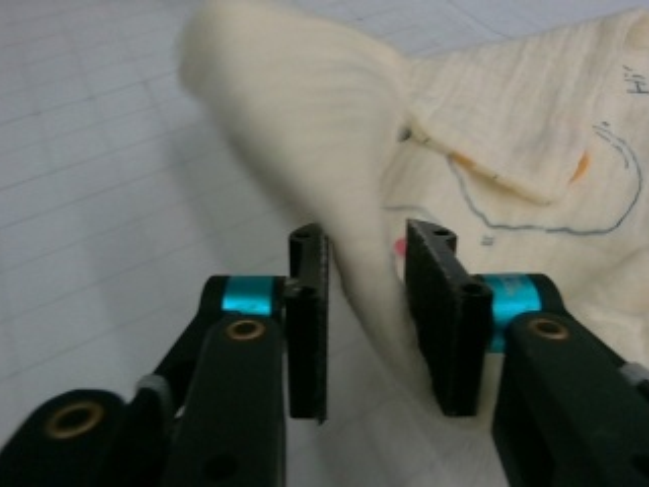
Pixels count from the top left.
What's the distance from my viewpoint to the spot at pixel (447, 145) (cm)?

Approximately 18.7 centimetres

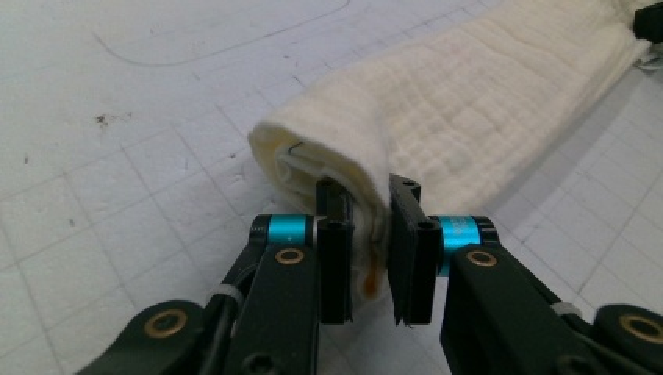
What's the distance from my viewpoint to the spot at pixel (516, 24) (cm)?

Approximately 18.5 centimetres

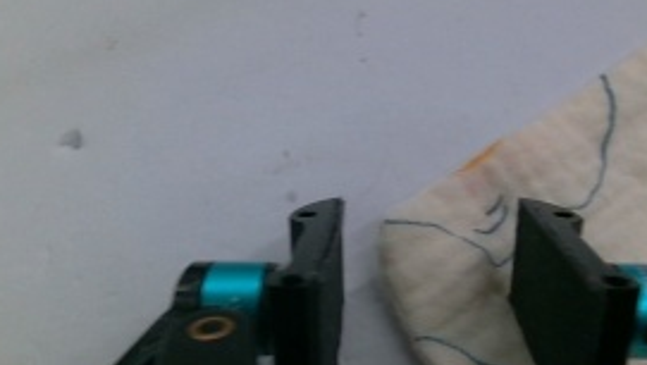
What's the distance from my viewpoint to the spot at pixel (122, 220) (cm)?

Approximately 12.7 centimetres

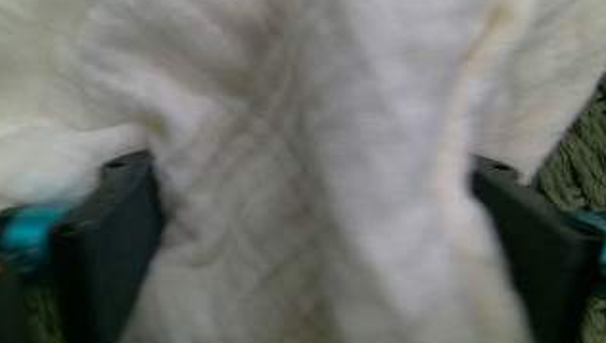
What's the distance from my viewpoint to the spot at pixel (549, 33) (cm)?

Approximately 11.1 centimetres

